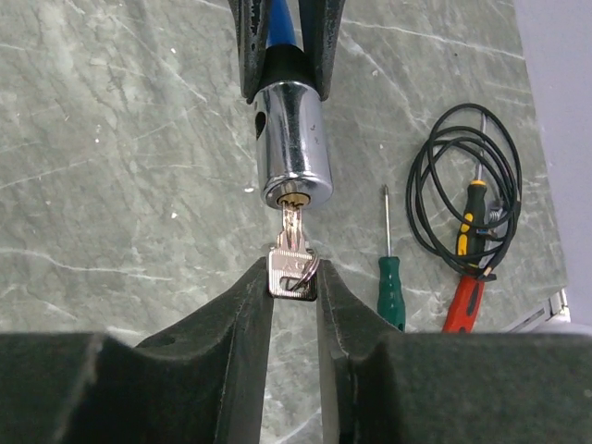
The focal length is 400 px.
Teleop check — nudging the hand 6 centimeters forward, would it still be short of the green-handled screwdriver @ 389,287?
Yes.
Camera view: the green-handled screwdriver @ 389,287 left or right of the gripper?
Right.
